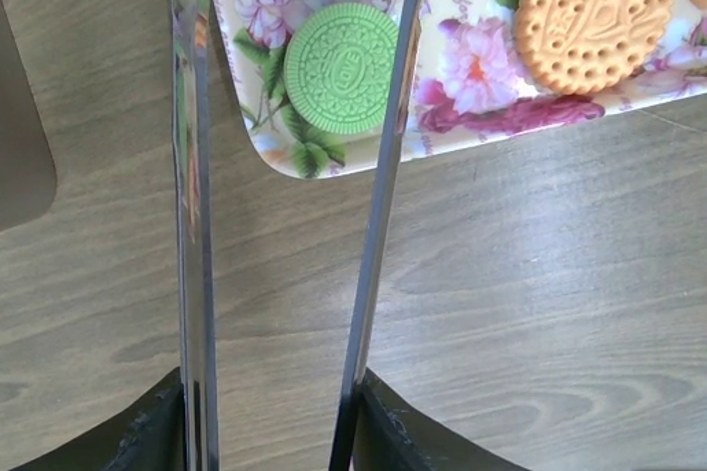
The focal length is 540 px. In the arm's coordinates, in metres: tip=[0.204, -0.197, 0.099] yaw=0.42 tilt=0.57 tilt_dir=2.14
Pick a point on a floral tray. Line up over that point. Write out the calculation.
Floral tray: at (474, 95)
Going straight down, the gripper lands at: (292, 290)
Offset right in the image ≈ 0.069 m
Offset up in the image ≈ 0.078 m
Image right, in the arm's axes = (cos(yaw), sin(yaw)) = (cos(0.42), sin(0.42)) = (0.913, 0.408)
Image up, in the arm's axes = (-sin(yaw), cos(yaw)) = (-0.408, 0.913)
Move = offset right × image right + offset up × image up = 0.069 × (0.913, 0.408) + 0.078 × (-0.408, 0.913) = (0.031, 0.099) m
Goal = tip + move = (0.204, -0.197) + (0.031, 0.099) = (0.235, -0.098) m
Length of the move = √(0.031² + 0.099²) = 0.104 m
Lined up to begin with (within 0.02 m)? 0.104 ≥ 0.02, so no
